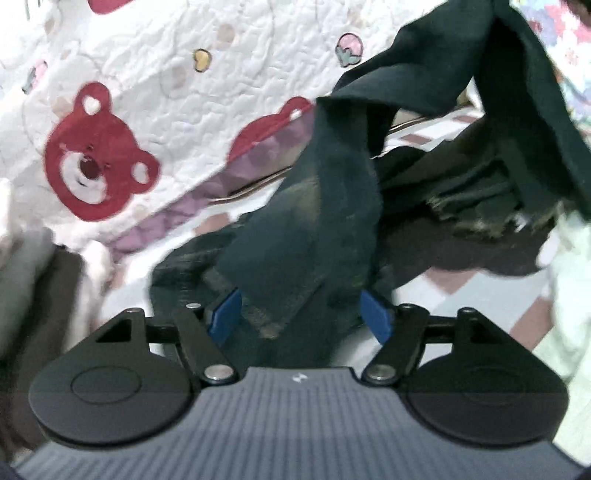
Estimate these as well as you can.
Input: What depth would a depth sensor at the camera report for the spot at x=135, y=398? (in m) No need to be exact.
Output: 0.05
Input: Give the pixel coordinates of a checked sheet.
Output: x=491, y=295
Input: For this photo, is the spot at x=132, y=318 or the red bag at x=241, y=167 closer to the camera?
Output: Not in the image.
